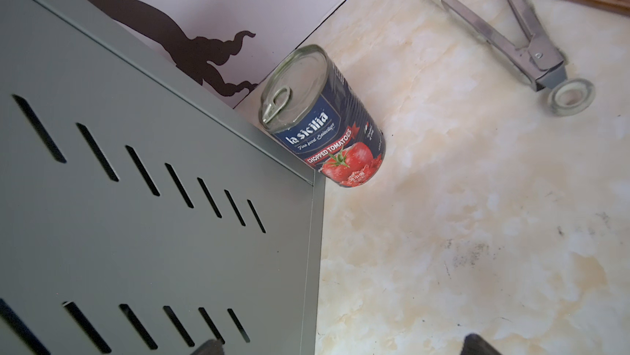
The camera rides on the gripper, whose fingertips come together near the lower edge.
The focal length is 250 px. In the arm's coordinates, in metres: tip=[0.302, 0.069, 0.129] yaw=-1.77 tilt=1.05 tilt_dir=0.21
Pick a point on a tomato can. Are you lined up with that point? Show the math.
Tomato can: pixel (330, 125)
Where the gripper would land if lowered straight down: (429, 343)
Offset right in the picture ~ -0.027 m
Offset up in the picture ~ 0.144 m
Picture right, in the arm's axes = (cos(yaw), sin(yaw)) = (cos(-1.77), sin(-1.77)) = (-0.198, -0.980)
Picture up, in the arm's axes = (-sin(yaw), cos(yaw)) = (0.980, -0.198)
Move = offset right * picture right + offset up * picture up = -0.027 * (-0.198, -0.980) + 0.144 * (0.980, -0.198) = (0.146, -0.002) m
Goal = tip + move = (0.302, 0.069) + (0.146, -0.002) = (0.448, 0.067) m
Length of the move = sqrt(0.146**2 + (-0.002)**2) = 0.146 m
Lined up (within 0.02 m)? 0.146 >= 0.02, so no
